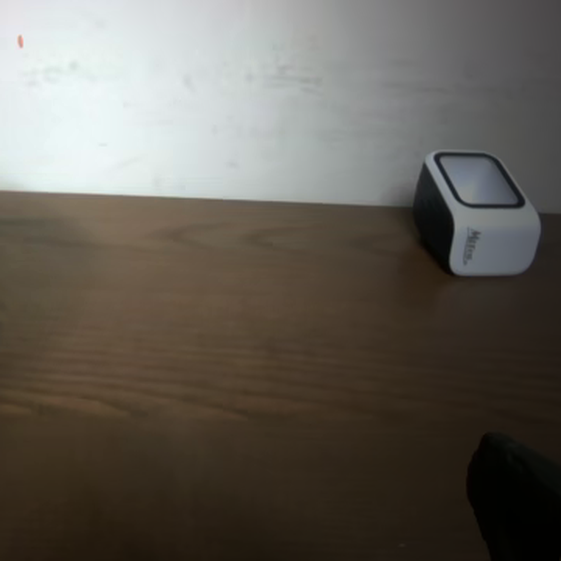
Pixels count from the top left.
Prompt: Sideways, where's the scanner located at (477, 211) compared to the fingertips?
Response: Right: 22.5 centimeters.

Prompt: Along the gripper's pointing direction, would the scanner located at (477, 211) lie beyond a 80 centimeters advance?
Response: No.

